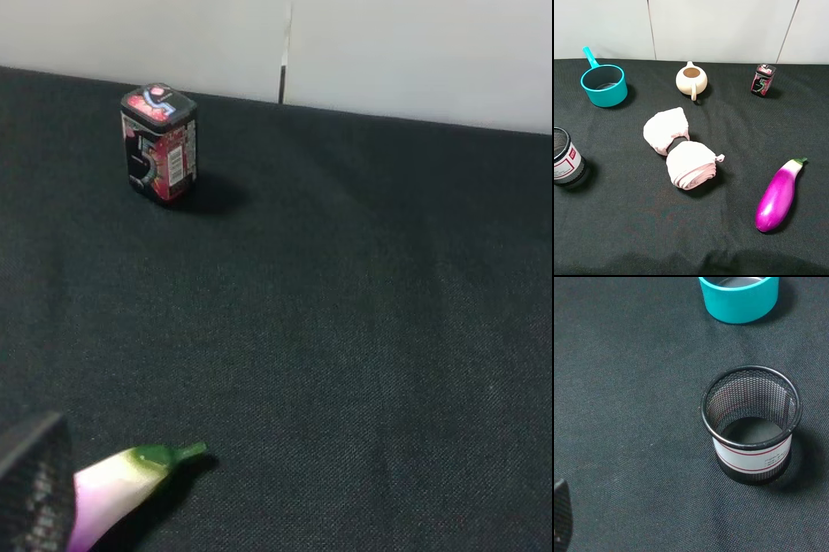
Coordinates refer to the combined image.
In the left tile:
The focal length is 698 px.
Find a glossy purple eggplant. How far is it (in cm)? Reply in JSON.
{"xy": [126, 484], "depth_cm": 36.0}
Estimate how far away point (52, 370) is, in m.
0.431
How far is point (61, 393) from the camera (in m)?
0.422
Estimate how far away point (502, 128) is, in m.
0.694
